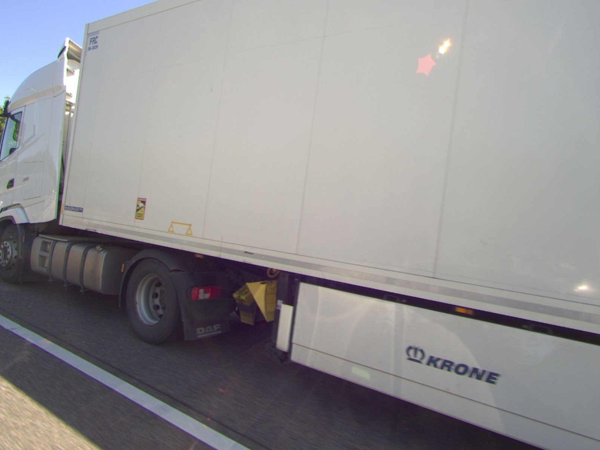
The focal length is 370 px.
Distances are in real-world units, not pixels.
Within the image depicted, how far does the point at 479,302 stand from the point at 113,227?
433 cm

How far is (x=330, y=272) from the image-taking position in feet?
9.94

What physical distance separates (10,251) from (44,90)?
273cm

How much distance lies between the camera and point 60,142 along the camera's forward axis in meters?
5.83

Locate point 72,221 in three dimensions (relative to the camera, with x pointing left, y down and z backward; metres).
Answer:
(3.25, -0.04, -5.50)

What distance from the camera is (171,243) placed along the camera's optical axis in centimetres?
418

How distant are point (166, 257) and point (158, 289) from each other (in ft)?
2.42

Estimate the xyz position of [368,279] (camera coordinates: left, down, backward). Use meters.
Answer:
(-0.54, 0.41, -2.84)

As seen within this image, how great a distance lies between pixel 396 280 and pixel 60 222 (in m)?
5.20

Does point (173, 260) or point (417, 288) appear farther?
point (173, 260)

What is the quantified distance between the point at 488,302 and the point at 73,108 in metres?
6.09

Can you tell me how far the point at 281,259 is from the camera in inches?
131

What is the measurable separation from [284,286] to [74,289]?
13.0ft

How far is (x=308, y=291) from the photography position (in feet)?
12.2

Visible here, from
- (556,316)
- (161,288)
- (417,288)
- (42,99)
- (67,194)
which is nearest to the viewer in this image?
(556,316)

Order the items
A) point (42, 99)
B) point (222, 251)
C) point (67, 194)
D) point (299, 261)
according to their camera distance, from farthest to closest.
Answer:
point (42, 99) > point (67, 194) > point (222, 251) > point (299, 261)

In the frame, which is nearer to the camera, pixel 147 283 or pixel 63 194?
pixel 147 283

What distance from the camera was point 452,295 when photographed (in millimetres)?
2465

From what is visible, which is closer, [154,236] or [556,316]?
[556,316]

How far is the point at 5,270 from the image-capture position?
7784 millimetres

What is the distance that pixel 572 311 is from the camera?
2071mm

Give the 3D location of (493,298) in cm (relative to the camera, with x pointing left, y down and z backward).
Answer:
(-123, 45, -228)

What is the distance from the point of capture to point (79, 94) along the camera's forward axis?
18.7ft
